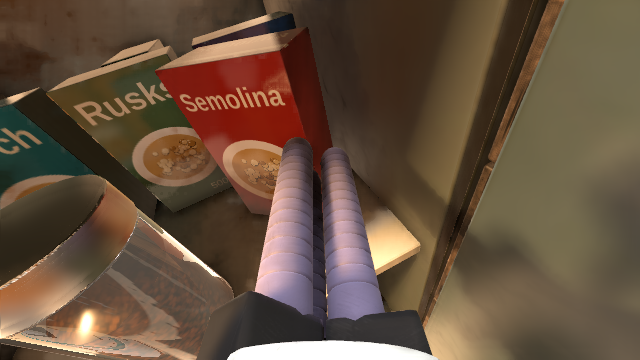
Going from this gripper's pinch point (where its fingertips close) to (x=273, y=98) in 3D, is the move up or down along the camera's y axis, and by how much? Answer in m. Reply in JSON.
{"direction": "up", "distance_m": 0.044}

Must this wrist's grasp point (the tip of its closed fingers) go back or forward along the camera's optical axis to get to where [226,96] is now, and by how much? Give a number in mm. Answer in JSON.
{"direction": "forward", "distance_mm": 30}

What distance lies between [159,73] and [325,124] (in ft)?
0.46

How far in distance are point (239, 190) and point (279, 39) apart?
165mm

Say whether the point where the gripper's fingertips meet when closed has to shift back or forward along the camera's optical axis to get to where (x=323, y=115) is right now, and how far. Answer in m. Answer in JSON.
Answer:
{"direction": "forward", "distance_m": 0.072}

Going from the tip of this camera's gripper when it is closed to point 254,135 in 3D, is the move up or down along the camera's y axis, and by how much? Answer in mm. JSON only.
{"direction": "up", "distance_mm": 24}

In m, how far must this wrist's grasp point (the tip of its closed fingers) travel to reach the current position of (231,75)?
0.08

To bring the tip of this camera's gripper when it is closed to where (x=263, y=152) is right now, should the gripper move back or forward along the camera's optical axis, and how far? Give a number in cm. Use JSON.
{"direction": "forward", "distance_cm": 6.3}

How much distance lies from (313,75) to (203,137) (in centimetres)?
11.7

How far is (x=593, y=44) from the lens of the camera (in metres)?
0.06

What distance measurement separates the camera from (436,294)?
0.28 metres

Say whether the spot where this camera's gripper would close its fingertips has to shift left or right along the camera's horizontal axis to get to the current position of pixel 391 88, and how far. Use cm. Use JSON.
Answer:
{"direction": "right", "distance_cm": 5.5}

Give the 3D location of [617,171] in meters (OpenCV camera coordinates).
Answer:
(0.091, -0.003, 0.069)

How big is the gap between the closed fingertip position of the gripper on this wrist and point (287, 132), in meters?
0.05

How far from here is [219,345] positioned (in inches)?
1.77

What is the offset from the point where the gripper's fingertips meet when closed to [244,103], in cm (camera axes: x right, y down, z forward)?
(-5.3, -4.4, 3.0)

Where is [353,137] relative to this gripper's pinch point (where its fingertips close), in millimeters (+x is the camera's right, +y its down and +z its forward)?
(43, -36, 124)

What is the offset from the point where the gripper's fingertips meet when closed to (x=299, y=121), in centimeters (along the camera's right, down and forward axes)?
(-1.1, -3.0, 2.8)

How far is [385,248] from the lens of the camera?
0.22m

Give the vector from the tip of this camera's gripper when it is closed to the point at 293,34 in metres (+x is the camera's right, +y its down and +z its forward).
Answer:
(-0.015, -0.089, 0.019)
